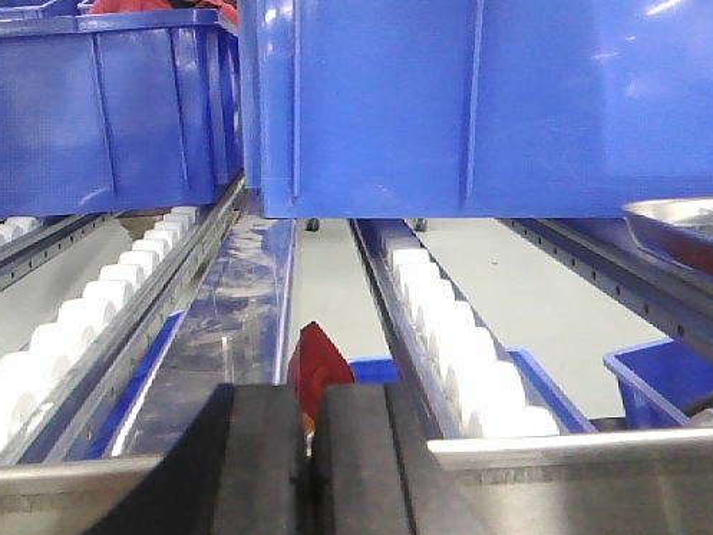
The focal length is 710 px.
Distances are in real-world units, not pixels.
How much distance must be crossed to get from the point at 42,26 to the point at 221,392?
56.6cm

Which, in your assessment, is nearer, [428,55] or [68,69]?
[428,55]

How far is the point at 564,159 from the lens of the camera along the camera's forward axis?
0.437 meters

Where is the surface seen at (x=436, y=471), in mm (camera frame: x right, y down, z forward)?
(9, 24, 86)

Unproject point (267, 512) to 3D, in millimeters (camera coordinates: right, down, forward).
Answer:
(-9, 26, 76)

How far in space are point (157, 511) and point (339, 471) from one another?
0.021 meters

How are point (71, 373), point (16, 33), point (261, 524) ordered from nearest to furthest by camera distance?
1. point (261, 524)
2. point (71, 373)
3. point (16, 33)

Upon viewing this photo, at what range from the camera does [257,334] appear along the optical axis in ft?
0.982

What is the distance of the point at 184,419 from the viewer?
0.232 meters

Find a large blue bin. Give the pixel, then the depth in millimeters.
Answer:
[502,52], 407 millimeters

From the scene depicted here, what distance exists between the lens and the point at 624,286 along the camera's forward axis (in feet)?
1.343

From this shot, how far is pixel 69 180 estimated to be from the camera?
617 mm

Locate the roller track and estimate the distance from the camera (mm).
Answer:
[131,297], 403 mm

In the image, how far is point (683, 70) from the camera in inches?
16.62

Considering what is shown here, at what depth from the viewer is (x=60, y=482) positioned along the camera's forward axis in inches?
6.48

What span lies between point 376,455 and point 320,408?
0.013 metres

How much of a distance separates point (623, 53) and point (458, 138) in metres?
0.103

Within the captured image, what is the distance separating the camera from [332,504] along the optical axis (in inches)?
3.13

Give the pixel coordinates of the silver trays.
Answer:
[710, 231]
